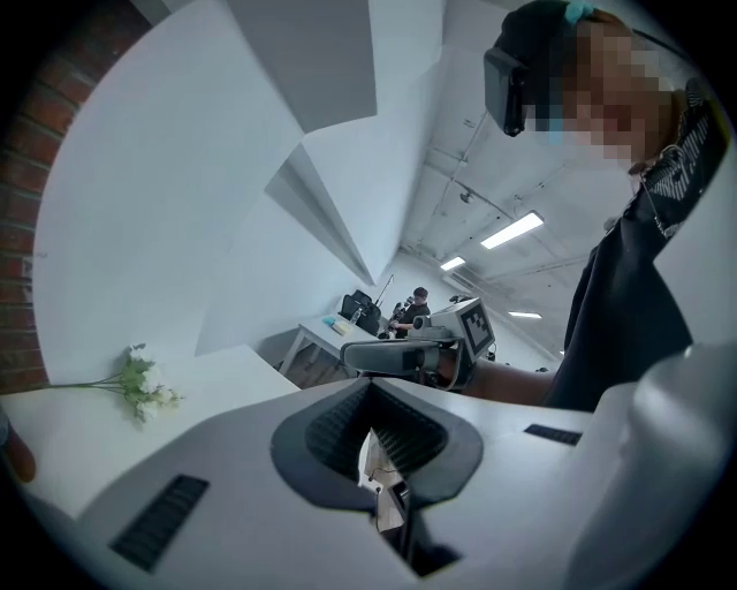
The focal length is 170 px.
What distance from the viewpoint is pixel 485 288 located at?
4.13 meters

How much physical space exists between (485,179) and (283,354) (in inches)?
108.51

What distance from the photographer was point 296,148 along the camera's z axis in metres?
0.35

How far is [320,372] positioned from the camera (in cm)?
177.6

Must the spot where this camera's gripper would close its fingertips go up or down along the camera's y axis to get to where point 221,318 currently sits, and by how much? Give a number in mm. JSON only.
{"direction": "down", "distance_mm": 41}

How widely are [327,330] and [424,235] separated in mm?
3426

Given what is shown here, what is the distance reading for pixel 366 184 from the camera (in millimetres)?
808

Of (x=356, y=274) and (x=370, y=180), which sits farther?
(x=356, y=274)

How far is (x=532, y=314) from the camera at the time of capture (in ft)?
10.21

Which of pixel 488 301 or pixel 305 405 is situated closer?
pixel 305 405

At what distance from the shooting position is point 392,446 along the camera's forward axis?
3.06 inches

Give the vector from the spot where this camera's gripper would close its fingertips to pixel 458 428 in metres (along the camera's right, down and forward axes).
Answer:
(0.023, -0.006, -0.061)

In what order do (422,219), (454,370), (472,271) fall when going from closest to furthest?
(454,370)
(422,219)
(472,271)

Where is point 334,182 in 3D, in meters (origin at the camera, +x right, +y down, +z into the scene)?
(-0.128, -0.402, 0.557)

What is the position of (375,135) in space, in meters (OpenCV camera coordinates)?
(0.024, -0.668, 0.582)

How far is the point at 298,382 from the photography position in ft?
4.71

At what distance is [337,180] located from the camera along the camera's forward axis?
56.7 cm

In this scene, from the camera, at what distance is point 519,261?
8.463 feet

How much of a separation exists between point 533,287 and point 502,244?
4.827 ft

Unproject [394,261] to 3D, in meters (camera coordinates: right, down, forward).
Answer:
(0.625, -0.876, 4.448)

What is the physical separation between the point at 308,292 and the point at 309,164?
0.96m

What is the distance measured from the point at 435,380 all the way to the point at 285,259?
814 millimetres

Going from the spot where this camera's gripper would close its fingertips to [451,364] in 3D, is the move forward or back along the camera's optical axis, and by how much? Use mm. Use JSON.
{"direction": "forward", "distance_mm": 69}

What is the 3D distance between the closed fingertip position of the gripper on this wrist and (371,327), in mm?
1769

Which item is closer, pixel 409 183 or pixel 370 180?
pixel 370 180

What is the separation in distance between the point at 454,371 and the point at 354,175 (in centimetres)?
76.9

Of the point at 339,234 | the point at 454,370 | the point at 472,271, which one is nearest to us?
the point at 454,370
